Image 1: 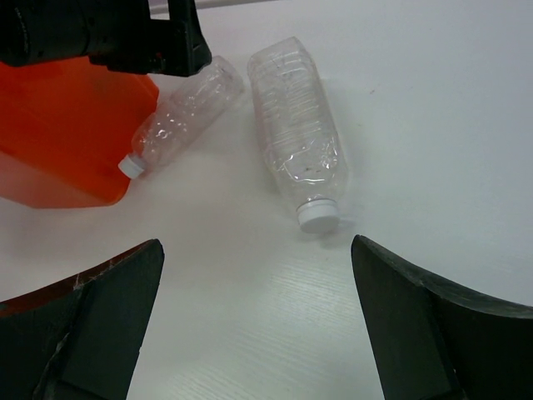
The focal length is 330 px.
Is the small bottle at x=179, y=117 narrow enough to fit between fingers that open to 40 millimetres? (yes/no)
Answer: No.
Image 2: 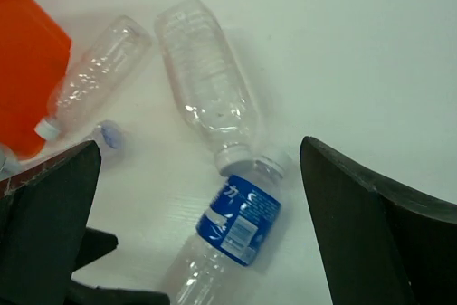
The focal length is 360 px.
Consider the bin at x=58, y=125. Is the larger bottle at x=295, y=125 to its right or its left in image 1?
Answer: Right.
